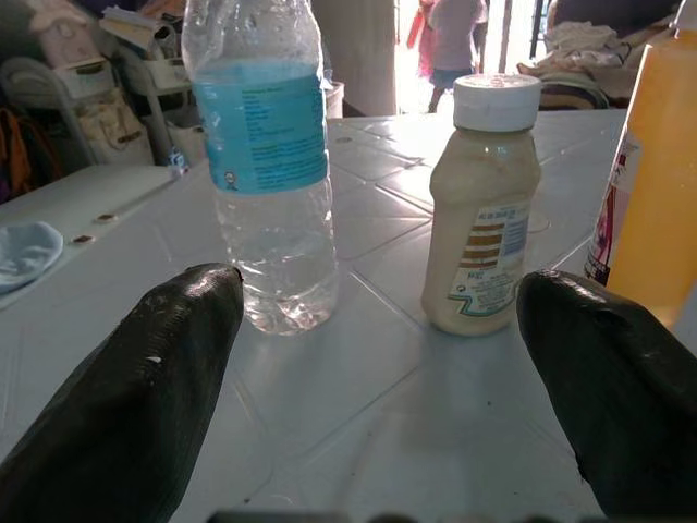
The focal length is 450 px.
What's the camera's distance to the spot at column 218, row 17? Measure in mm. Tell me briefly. Depth: 180 mm.
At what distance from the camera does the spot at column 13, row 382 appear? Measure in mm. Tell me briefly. Maybe 249 mm.
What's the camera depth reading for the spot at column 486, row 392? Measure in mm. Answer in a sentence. I'd say 223 mm.
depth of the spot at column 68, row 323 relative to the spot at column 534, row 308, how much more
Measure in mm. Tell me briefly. 204 mm more distance.
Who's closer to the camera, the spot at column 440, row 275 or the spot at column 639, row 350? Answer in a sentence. The spot at column 639, row 350 is closer to the camera.
